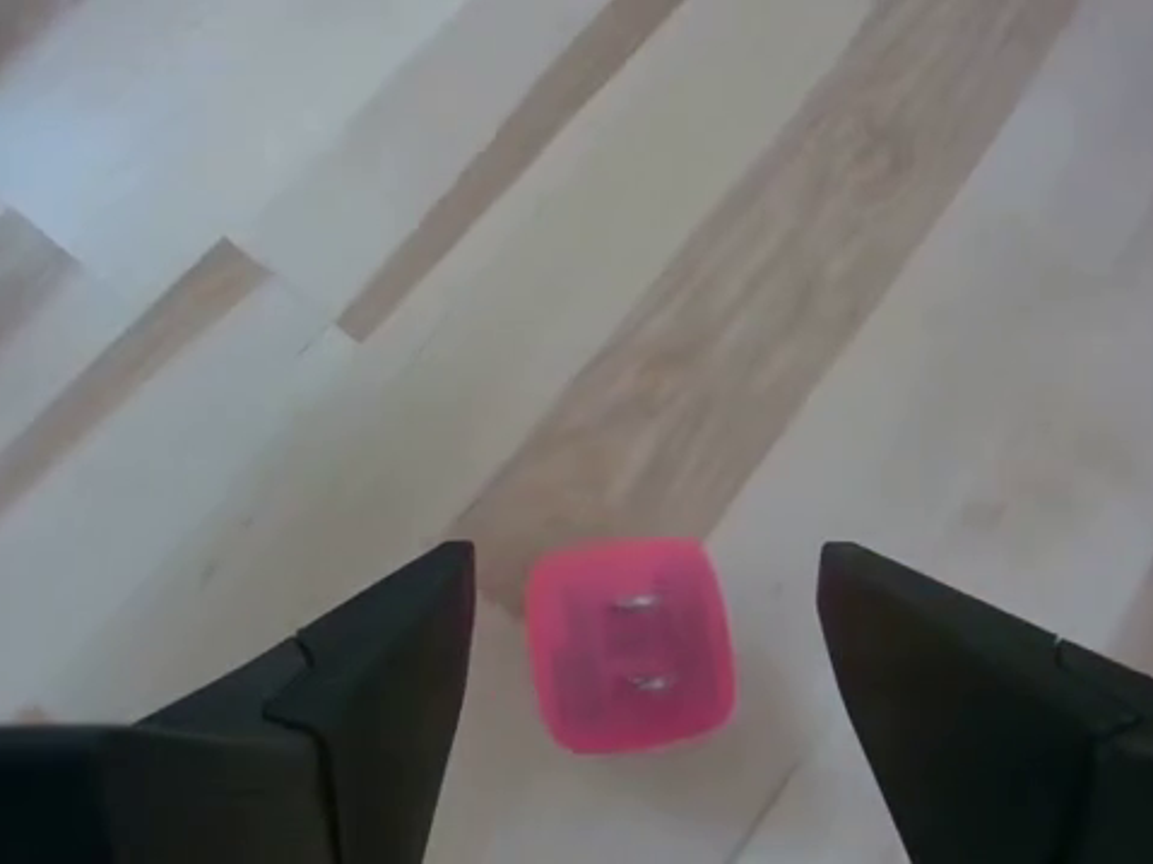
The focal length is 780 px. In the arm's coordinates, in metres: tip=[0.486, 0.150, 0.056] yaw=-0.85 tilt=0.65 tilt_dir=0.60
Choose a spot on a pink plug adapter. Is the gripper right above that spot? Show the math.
Pink plug adapter: pixel (624, 598)
Going straight down, the gripper lands at: (622, 585)
Gap right in the picture ≈ 0.000 m
Gap up in the picture ≈ -0.001 m
Picture right, in the arm's axes = (cos(yaw), sin(yaw)) = (cos(-0.85), sin(-0.85)) = (0.660, -0.751)
Picture up, in the arm's axes = (-sin(yaw), cos(yaw)) = (0.751, 0.660)
Move = gap right * picture right + gap up * picture up = 0.000 * (0.660, -0.751) + (-0.001) * (0.751, 0.660) = (-0.001, -0.001) m
New position = tip + move = (0.486, 0.150) + (-0.001, -0.001) = (0.485, 0.149) m
Length of the move = sqrt((-0.001)^2 + (-0.001)^2) = 0.001 m
Lined up (within 0.02 m)? 0.001 < 0.02, so yes
